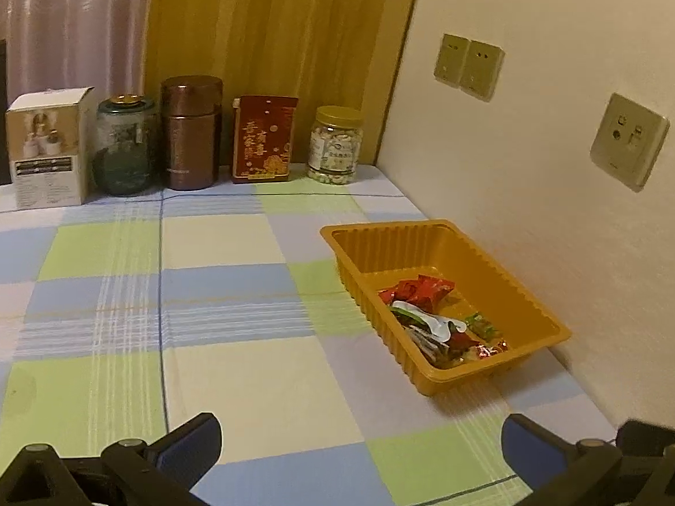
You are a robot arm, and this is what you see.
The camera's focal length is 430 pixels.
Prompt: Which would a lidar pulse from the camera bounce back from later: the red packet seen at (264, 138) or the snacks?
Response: the red packet

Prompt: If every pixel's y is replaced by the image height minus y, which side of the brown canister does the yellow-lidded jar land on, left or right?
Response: right

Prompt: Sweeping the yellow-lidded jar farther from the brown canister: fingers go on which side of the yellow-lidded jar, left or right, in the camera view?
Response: left

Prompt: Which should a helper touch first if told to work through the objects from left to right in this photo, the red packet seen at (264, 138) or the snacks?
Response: the red packet

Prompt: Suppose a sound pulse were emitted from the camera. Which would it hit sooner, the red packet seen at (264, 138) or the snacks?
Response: the snacks

